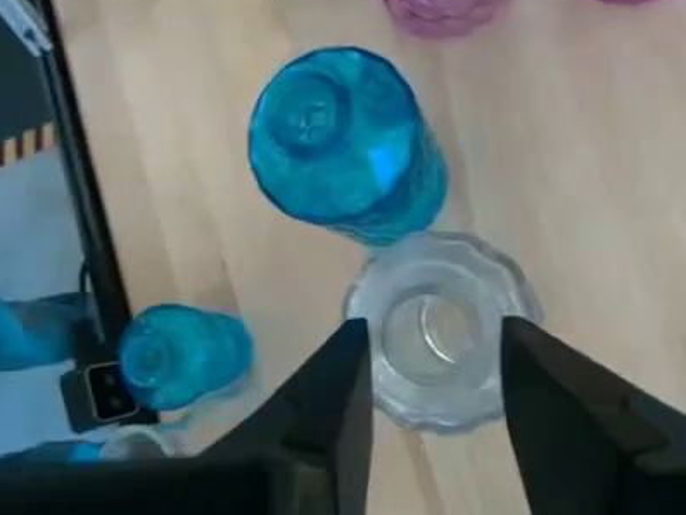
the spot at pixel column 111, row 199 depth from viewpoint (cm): 49.8
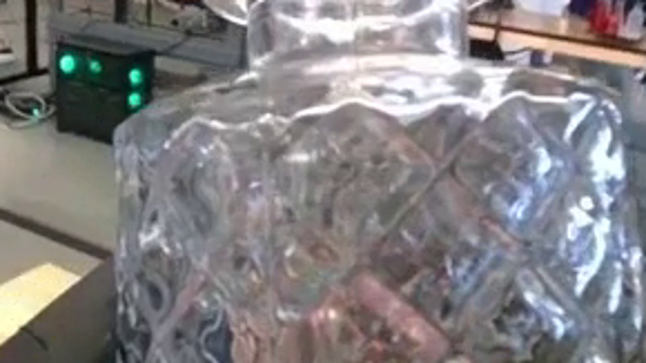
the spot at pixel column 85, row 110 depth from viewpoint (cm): 359.8
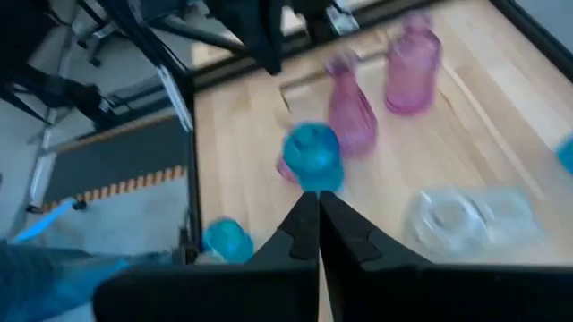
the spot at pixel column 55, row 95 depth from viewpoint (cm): 68.5
